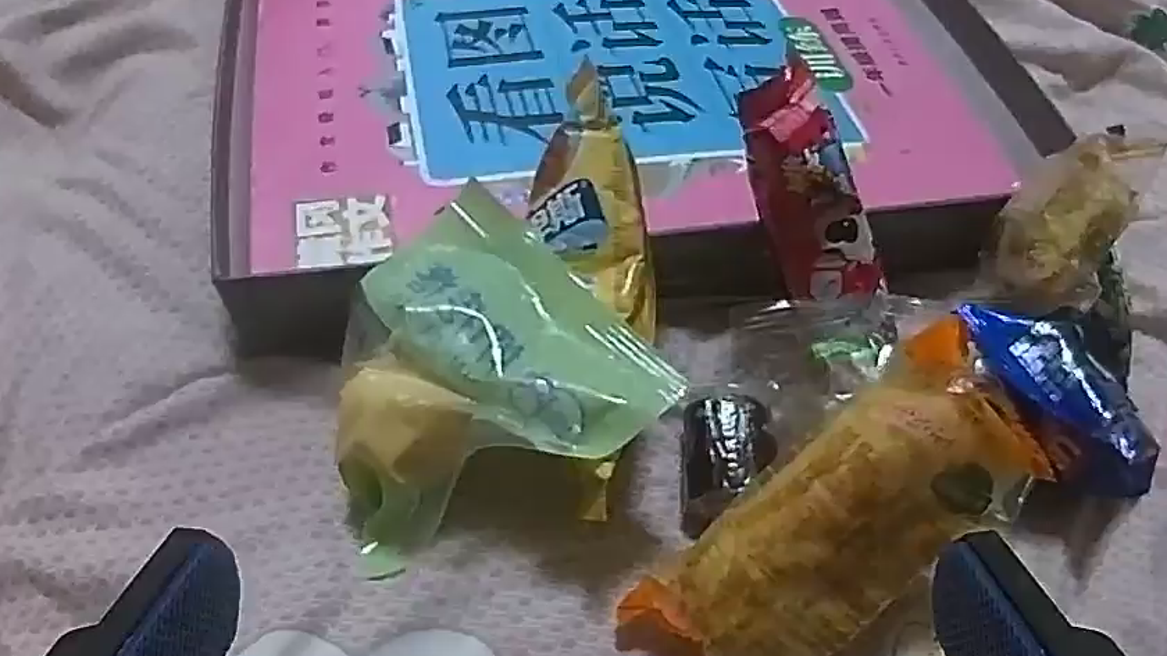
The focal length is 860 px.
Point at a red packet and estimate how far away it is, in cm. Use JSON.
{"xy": [814, 192], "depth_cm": 21.5}
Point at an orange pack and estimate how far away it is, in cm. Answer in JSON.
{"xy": [835, 526], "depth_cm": 17.7}
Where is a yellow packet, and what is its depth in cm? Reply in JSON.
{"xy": [599, 220], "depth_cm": 21.4}
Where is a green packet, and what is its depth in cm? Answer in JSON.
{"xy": [502, 359], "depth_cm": 19.8}
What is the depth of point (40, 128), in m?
0.28
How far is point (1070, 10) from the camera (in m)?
0.40
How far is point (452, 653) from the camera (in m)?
0.19
